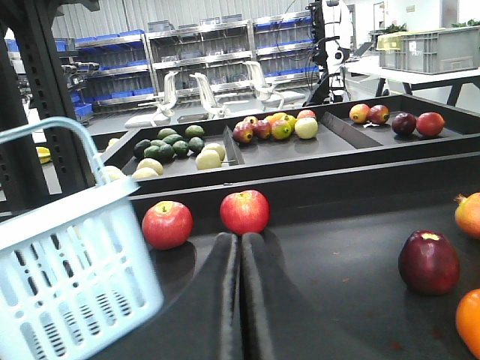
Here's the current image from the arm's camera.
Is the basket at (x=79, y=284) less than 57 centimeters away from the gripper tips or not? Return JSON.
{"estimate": true}
